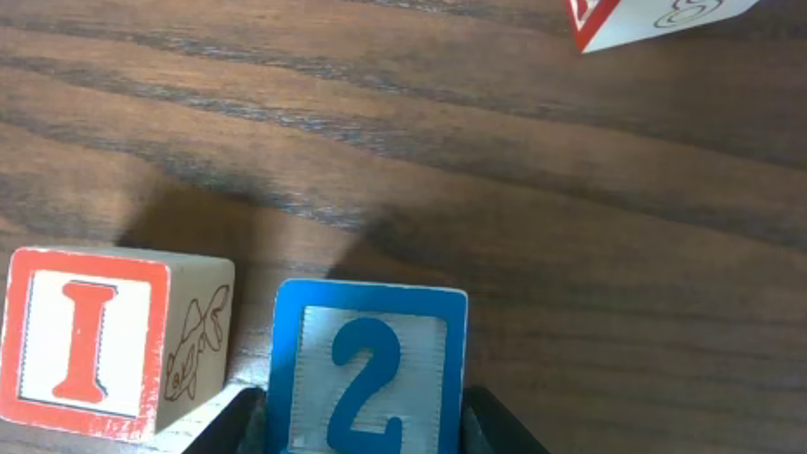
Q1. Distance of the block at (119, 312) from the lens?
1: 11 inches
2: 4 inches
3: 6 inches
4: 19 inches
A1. 2: 4 inches

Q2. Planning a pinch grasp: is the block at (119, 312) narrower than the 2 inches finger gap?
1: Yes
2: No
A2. 1: Yes

